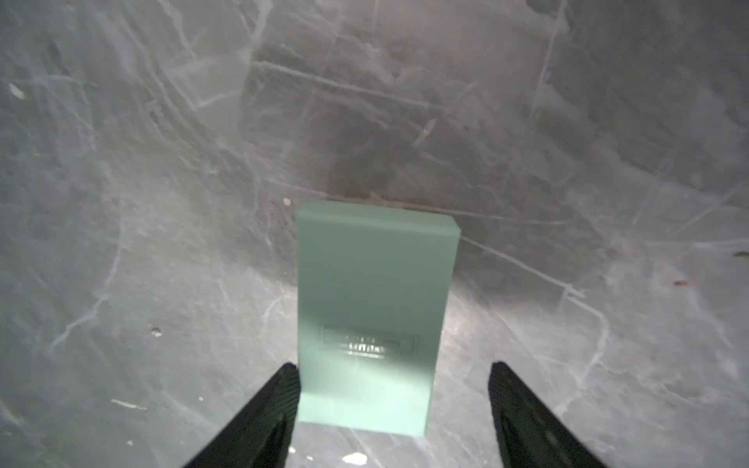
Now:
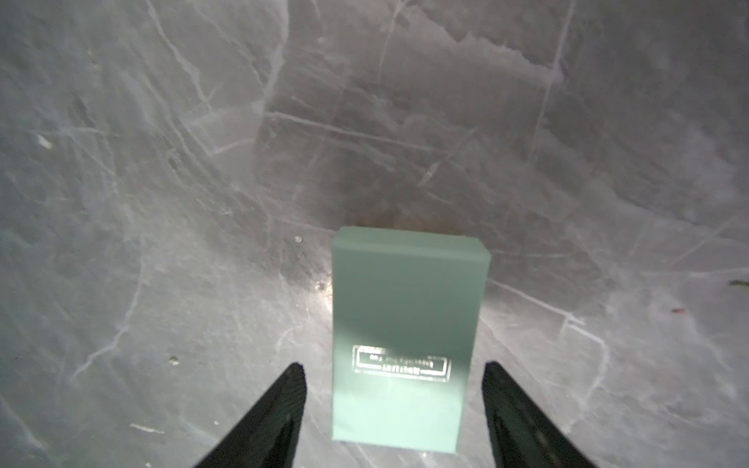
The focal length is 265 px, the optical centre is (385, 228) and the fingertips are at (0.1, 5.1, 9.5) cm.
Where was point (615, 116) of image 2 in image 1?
[621, 71]
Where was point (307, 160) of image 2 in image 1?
[296, 115]
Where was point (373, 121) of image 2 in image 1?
[366, 73]
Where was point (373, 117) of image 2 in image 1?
[367, 69]
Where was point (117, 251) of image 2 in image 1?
[95, 213]
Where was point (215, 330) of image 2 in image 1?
[199, 299]
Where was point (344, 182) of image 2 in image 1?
[336, 140]
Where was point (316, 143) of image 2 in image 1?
[307, 97]
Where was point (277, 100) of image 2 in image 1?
[265, 48]
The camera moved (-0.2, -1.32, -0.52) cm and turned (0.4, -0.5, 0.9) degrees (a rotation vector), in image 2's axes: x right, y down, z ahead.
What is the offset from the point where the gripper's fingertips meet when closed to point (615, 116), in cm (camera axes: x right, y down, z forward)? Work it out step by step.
Match in image 1: (621, 71)
Lens distortion: small
With the camera's turn undone = (621, 71) rotated by (-0.4, 0.5, -0.9) degrees = (622, 69)
Shift in y = 69 - 116 = -47 px
Pixels from centre = 69 - 228 = -159 px
Depth = (focal length * move down - pixels from centre * move ahead) / shift = (265 * (-1.32) - (-159) * (-0.52)) / (-47) = (-349.8 - 82.68) / (-47) = -432.48 / (-47) = 9.2 cm
Right of the camera ≈ 8.0 cm
Down from the camera ≈ -3.7 cm
Offset = (right, down, depth) - fingertips = (8.0, -3.7, 9.2) - (0.1, 5.1, 9.5) = (7.9, -8.8, -0.3) cm
Between the fingers? no
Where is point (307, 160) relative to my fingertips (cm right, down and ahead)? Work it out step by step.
Match in image 1: (296, 115)
Lens distortion: small
With the camera's turn undone = (296, 115) rotated by (-0.4, 0.5, -0.9) degrees = (297, 119)
Shift in y = 119 - 160 = -41 px
Pixels from centre = 119 - 228 = -109 px
Depth = (focal length * move down - pixels from centre * move ahead) / shift = (265 * (-1.32) - (-109) * (-0.52)) / (-41) = (-349.8 - 56.68) / (-41) = -406.48 / (-41) = 9.9 cm
Right of the camera = (x - centre x) * depth / focal length = (307 - 385) * 9.9 / 265 = -2.9 cm
Down from the camera = (y - centre y) * depth / focal length = (160 - 228) * 9.9 / 265 = -2.5 cm
Offset = (right, down, depth) - fingertips = (-2.9, -2.5, 9.9) - (0.1, 5.1, 9.5) = (-3.0, -7.6, 0.4) cm
Between the fingers? no
